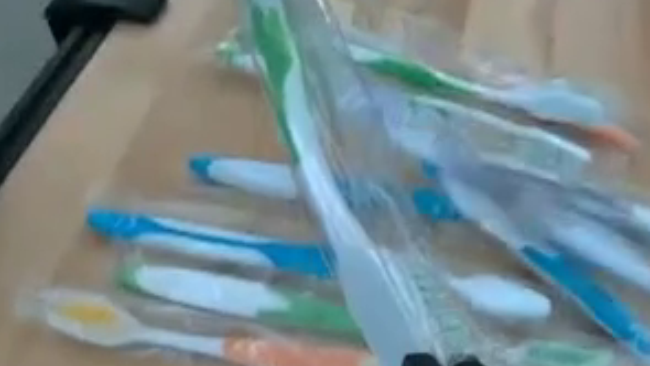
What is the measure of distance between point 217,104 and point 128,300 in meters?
0.12

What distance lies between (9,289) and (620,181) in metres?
0.25

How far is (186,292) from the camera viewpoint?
0.27 metres

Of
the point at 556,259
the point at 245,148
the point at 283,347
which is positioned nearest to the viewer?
the point at 283,347

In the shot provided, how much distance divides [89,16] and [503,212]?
0.808ft

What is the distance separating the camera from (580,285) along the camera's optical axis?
26.1 centimetres

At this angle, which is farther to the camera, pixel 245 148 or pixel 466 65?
pixel 466 65

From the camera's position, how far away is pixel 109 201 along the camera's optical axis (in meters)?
0.30

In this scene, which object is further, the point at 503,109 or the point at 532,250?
the point at 503,109

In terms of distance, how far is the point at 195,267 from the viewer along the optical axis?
0.905 ft

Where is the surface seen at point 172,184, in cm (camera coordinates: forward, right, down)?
(31.0, -6.4, 0.1)

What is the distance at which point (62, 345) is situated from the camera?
25.8cm

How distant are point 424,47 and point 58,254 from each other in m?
0.20

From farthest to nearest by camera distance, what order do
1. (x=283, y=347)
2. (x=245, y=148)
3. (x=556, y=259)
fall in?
(x=245, y=148)
(x=556, y=259)
(x=283, y=347)

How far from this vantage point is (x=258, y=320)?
0.26 m

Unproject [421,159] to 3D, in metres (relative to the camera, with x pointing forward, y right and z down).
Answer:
(0.313, 0.043, -0.010)

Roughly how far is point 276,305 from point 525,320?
91 mm

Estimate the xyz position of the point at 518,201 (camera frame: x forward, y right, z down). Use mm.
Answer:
(293, 81, 8)

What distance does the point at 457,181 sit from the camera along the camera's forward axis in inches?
11.96

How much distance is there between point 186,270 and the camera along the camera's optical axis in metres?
0.27

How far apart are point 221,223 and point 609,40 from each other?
22.7cm

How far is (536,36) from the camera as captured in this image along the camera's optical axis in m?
0.38

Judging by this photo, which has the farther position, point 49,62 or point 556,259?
point 49,62
